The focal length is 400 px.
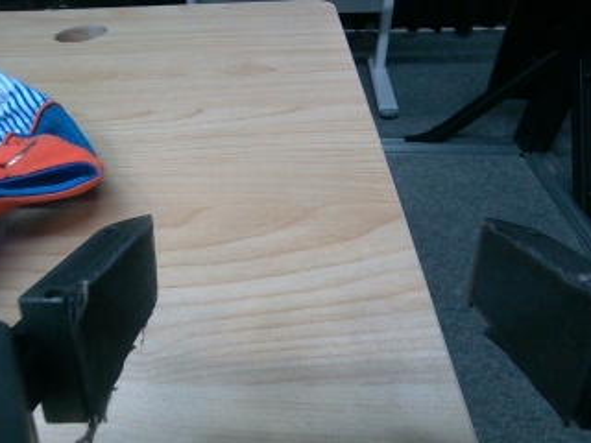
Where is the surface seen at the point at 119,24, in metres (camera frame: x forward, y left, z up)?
(0.392, 0.178, 0.198)

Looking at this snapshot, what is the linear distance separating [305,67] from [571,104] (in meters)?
1.11

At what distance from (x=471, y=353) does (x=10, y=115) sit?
2.675 ft

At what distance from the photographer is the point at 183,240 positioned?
17.2 cm

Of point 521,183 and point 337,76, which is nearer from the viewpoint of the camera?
point 337,76

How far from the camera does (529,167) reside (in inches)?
47.80

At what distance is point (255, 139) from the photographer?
232mm

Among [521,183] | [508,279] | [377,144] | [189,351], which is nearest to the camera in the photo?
[508,279]

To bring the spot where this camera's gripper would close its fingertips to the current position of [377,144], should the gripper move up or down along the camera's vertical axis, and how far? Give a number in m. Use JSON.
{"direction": "up", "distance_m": 0.051}

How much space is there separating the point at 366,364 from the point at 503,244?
6.5cm

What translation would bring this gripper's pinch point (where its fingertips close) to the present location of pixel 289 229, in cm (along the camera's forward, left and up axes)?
(6.5, 0.5, 0.5)

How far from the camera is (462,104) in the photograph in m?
1.50

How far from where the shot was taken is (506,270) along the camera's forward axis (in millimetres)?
87

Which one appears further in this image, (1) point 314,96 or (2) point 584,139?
(2) point 584,139

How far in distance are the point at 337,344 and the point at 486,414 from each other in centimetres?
69.9

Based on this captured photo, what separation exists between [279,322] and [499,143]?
134.8cm

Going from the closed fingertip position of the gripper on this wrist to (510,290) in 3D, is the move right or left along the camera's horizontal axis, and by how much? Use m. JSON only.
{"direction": "right", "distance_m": 0.042}

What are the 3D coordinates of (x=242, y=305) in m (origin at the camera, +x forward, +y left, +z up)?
(0.148, 0.020, -0.031)

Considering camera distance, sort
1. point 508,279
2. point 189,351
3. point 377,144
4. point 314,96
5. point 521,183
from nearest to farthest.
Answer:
point 508,279
point 189,351
point 377,144
point 314,96
point 521,183

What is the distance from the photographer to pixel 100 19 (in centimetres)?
40.7

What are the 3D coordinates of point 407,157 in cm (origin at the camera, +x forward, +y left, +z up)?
(125.3, -34.1, 19.5)

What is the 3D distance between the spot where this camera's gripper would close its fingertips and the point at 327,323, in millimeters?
42

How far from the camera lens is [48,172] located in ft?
0.53

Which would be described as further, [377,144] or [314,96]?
[314,96]

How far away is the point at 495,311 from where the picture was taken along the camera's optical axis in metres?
0.09

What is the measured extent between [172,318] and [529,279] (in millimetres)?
113

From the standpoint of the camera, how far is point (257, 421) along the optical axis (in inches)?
4.66
